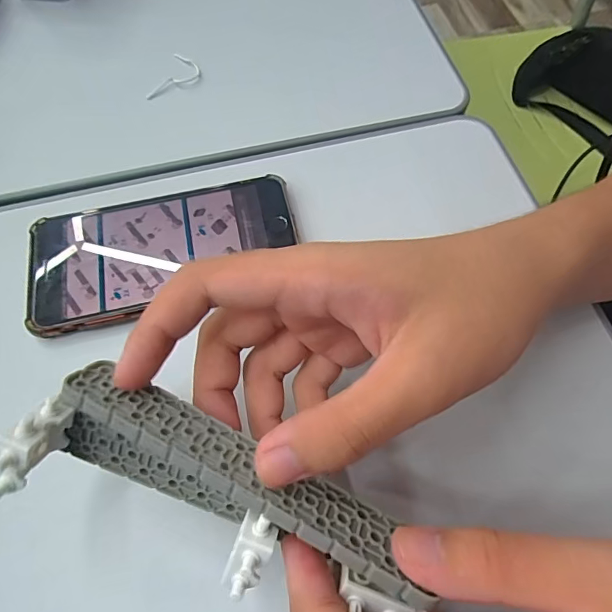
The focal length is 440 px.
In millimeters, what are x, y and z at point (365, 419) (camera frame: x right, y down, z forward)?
(19, 37, 144)

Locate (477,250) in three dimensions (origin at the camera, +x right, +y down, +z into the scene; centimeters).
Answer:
(6.4, -2.1, 16.6)

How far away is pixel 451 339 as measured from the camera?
14.9 centimetres

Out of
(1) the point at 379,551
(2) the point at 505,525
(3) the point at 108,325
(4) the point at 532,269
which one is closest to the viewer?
(1) the point at 379,551

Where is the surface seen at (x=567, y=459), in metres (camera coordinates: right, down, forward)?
(0.130, 0.076, 0.220)

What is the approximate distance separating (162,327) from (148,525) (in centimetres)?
11.2

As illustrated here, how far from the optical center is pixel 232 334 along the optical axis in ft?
0.614

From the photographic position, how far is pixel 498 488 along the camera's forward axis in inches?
8.44

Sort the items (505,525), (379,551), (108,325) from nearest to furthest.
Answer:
(379,551)
(505,525)
(108,325)

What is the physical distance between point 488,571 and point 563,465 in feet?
0.359

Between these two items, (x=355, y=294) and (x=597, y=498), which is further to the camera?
(x=597, y=498)

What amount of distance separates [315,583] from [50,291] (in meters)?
0.210

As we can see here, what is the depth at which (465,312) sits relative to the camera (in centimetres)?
15.3

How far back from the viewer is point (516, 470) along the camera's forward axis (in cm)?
22.0

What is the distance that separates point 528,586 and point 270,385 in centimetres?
11.6

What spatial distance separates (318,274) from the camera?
15.5 centimetres

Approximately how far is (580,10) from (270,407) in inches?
36.42

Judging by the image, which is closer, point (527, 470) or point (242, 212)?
point (527, 470)

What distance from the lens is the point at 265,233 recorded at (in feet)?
0.874

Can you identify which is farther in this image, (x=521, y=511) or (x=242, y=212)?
(x=242, y=212)

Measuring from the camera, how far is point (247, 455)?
6.51 inches

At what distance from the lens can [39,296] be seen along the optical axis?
0.826 feet
